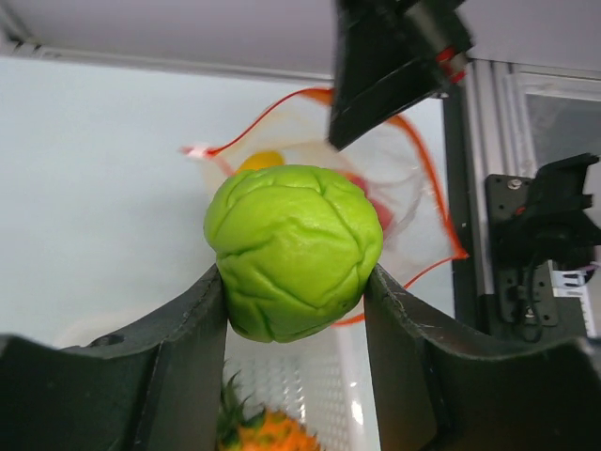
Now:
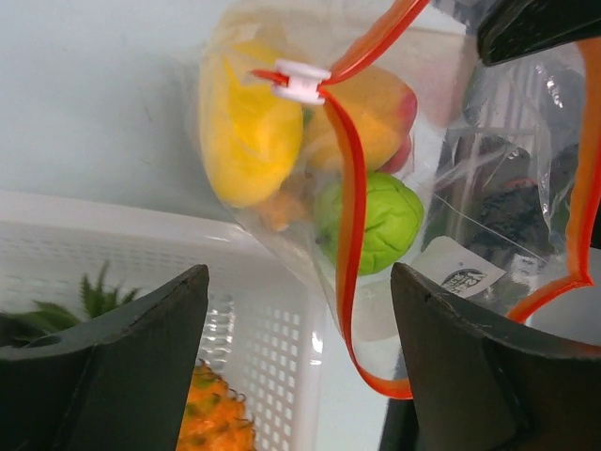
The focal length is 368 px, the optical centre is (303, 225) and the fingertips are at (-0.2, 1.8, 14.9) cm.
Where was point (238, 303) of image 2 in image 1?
[302, 366]
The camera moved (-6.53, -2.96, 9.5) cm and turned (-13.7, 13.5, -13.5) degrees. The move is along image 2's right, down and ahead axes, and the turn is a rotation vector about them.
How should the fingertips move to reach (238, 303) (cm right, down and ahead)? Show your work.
Match in image 1: (302, 366)
Lens distortion: small
Corrected for the turn = (302, 366) rotated by (13.7, -13.5, 13.5) degrees = (194, 262)
Disparity in x = 194 − 238 = -44 px
Pixels from centre = 194 − 303 = -109 px
Depth = (focal length × move right − pixels from centre × move ahead) ÷ disparity = (368 × (-6.53) − (-109) × 9.5) ÷ (-44) = (-2403.04 − (-1035.5)) ÷ (-44) = -1367.54 ÷ (-44) = 31.1 cm
Right of the camera = (x − centre x) × depth ÷ focal length = (238 − 303) × 31.1 ÷ 368 = -5.5 cm
Down from the camera = (y − centre y) × depth ÷ focal length = (303 − 225) × 31.1 ÷ 368 = 6.6 cm
From the fingertips = (right, down, depth) − fingertips = (-5.5, 6.6, 31.1) − (-0.2, 1.8, 14.9) = (-5.3, 4.8, 16.2) cm
Would closing now pinch that exact spot? no
